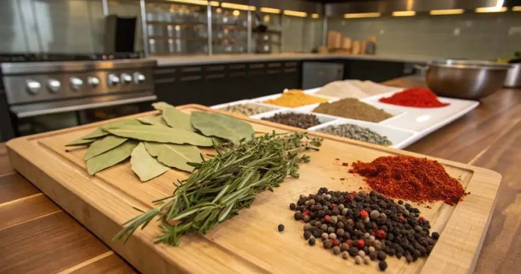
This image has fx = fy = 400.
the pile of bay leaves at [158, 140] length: 193 mm
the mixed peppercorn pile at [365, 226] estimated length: 106 mm
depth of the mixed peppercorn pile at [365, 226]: 285 mm
